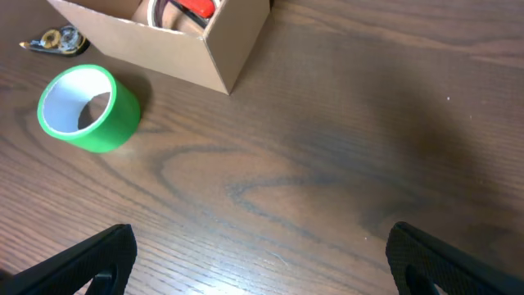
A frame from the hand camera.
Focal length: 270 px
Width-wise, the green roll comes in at 9.8 centimeters.
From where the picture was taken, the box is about 25.6 centimeters away.
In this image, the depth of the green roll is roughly 30.8 centimeters.
